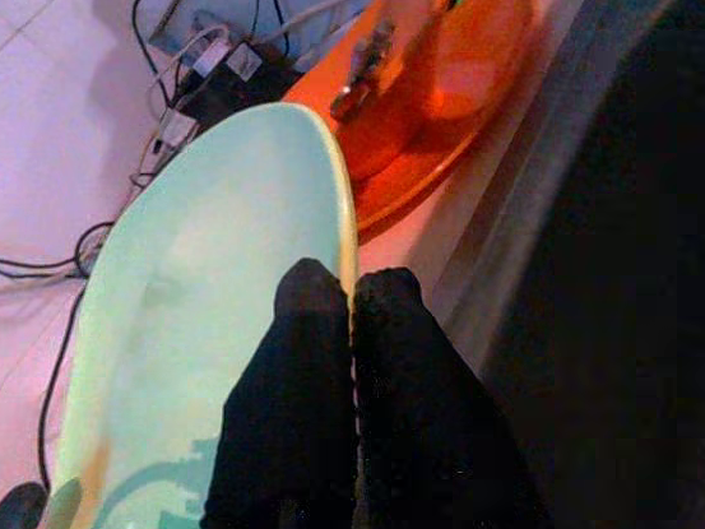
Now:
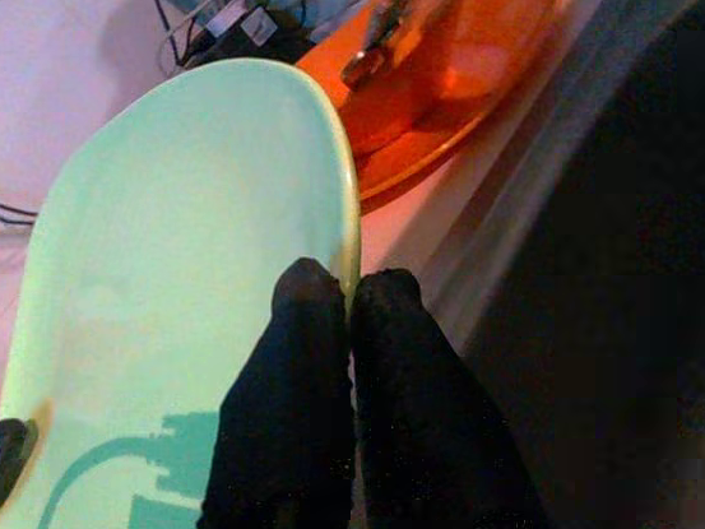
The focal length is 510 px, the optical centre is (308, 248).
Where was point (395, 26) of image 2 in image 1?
[377, 59]
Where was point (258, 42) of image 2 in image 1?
[245, 77]
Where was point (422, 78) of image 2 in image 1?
[409, 103]
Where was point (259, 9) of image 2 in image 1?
[243, 45]
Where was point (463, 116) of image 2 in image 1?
[455, 135]
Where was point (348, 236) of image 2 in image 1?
moved
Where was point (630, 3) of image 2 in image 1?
[607, 8]
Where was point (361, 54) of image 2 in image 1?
[347, 89]
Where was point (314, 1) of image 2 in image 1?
[296, 32]
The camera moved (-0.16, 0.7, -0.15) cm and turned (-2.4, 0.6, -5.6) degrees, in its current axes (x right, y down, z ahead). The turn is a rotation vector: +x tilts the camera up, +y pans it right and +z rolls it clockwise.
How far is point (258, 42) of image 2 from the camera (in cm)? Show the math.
In image 1: (245, 77)
Lens distortion: small
Without the rotation = (245, 77) rotated by (2.4, -0.6, 5.6) degrees = (257, 47)
Shift in y = 47 − 42 = 5 px, too small to triangulate
Depth ≈ 63.2 cm
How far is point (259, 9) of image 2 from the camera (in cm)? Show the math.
In image 1: (243, 45)
Lens distortion: small
Without the rotation = (243, 45) rotated by (2.4, -0.6, 5.6) degrees = (258, 14)
Shift in y = 14 − 9 = 5 px, too small to triangulate
Depth ≈ 63.0 cm
